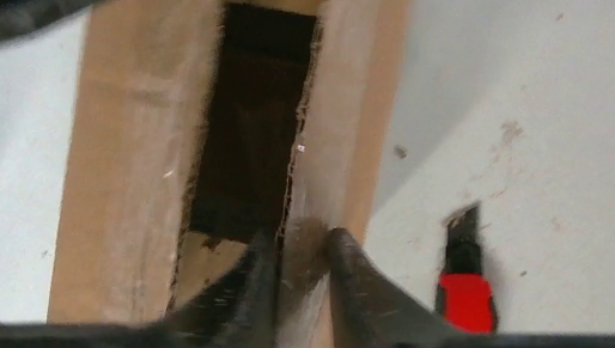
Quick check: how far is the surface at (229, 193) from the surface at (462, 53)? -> About 16.4 cm.
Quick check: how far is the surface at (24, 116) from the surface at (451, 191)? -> About 24.2 cm.
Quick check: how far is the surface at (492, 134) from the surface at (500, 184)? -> About 2.8 cm.
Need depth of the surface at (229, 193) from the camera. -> I'd say 17.1 cm.
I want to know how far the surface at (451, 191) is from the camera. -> I'd say 28.1 cm.
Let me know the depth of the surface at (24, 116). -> It's roughly 28.9 cm from the lens.
